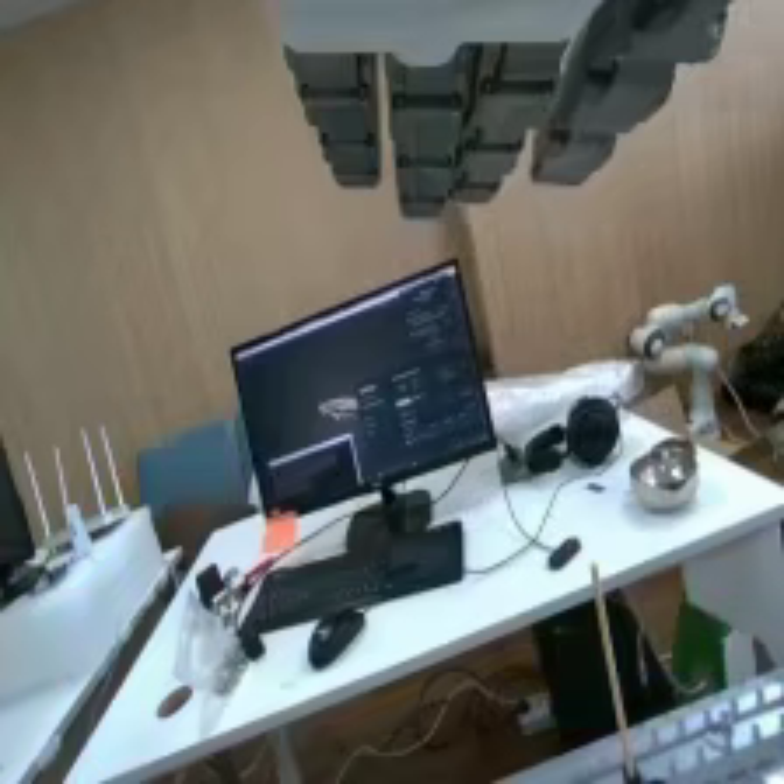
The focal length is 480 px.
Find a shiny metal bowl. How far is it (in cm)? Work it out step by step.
Location: (666, 474)
Edges: (663, 439), (663, 509)
Apparent size = 509 - 439 = 70 px
Real size ≈ 12.4 cm
Depth = focal length × real size / apparent size = 480 × 12.4 / 70 = 85.0 cm
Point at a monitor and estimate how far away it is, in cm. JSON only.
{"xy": [365, 383], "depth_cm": 107.2}
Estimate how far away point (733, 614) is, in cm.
78.6
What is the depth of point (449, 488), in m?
1.162
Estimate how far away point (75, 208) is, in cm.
258.5
